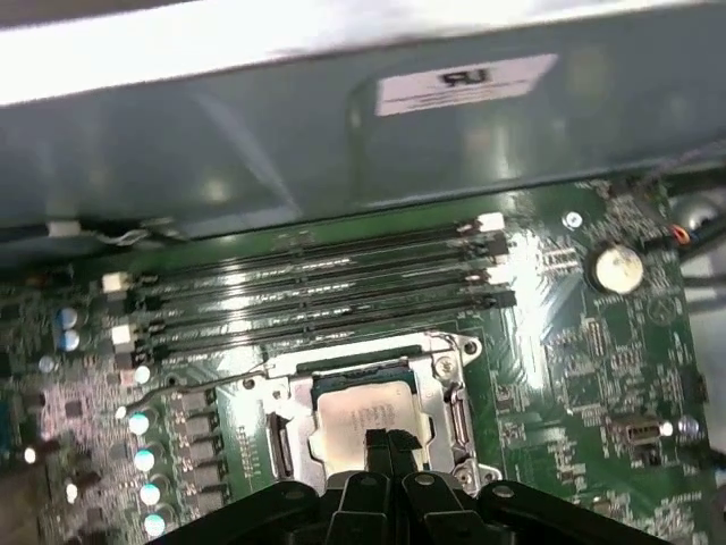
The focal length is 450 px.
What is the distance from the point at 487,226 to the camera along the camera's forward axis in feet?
0.573

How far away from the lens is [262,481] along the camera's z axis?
0.618ft

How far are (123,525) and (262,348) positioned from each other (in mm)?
95

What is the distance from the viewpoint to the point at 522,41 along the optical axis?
0.066 meters

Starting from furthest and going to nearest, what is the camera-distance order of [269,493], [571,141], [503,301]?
[503,301], [571,141], [269,493]

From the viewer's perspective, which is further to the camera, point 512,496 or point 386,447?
point 386,447

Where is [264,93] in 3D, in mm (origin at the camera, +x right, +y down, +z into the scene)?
(-15, -29, 71)

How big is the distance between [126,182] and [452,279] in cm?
12.6

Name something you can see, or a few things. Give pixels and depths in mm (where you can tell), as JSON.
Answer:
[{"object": "green motherboard", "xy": [590, 363], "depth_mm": 191}, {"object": "silvery cpu cover", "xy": [452, 400], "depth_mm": 184}, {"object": "thin wire locking lever", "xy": [193, 384]}]

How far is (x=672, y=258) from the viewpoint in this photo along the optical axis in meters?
0.192

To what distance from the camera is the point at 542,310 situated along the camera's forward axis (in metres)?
0.191

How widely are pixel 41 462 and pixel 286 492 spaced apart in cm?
14.1

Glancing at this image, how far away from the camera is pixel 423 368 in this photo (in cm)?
18.3

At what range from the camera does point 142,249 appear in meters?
0.188

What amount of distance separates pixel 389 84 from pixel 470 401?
148 mm

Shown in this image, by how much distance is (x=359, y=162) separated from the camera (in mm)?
122

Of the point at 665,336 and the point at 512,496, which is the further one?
the point at 665,336

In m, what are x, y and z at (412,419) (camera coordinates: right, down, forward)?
(0.021, 0.057, 0.182)
